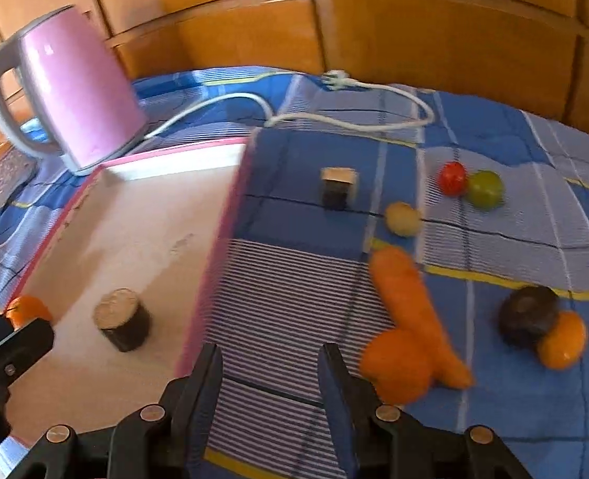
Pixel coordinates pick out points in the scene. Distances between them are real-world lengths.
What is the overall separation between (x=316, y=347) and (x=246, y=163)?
18.3 cm

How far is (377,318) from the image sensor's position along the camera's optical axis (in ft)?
0.63

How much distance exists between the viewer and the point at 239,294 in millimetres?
214

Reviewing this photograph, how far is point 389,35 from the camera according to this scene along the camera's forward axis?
1.225 feet

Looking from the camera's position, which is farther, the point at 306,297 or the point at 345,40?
the point at 345,40

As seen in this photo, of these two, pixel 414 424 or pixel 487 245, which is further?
pixel 487 245

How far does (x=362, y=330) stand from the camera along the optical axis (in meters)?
0.19

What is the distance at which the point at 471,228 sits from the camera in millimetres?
232

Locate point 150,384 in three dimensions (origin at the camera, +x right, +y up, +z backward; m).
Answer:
(-0.088, -0.088, -0.169)

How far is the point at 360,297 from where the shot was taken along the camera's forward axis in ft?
0.67

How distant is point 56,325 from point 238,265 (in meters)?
0.16

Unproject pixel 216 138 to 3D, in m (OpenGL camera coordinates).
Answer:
(-0.085, 0.114, -0.343)

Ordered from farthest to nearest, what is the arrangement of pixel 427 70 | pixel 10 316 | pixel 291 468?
pixel 427 70 → pixel 10 316 → pixel 291 468

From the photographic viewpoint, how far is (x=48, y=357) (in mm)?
186

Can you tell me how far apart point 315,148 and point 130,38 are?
44.5 cm

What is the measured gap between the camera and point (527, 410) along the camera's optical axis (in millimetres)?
130

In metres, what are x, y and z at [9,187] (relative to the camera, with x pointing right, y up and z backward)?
(-0.522, 0.111, -0.420)

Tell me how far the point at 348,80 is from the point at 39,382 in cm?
49.8

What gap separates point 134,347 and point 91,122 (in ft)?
1.04

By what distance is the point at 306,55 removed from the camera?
429mm

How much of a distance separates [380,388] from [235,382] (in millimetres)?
82

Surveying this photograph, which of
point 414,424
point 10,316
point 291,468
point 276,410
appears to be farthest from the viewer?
point 10,316

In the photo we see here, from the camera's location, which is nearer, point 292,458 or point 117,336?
point 292,458
